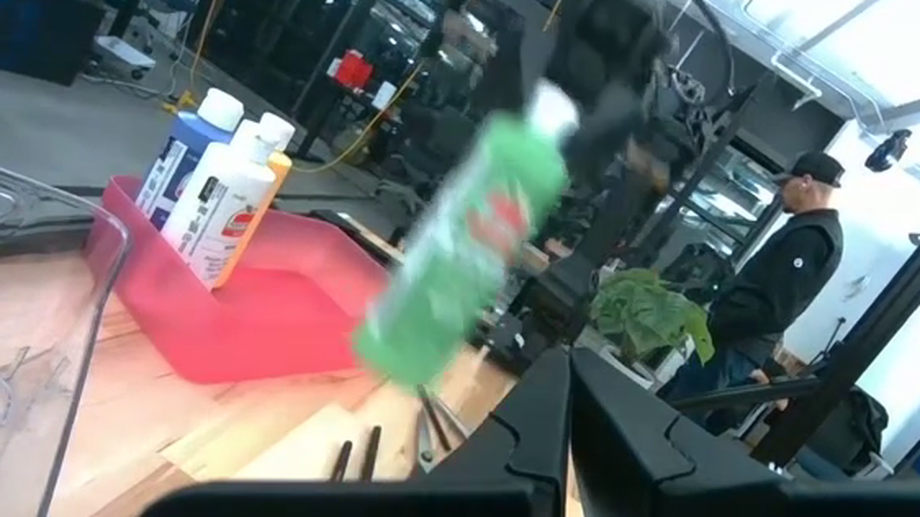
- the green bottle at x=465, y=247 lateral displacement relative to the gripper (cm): 4.0 left
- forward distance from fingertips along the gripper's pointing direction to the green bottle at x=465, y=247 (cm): 14.8
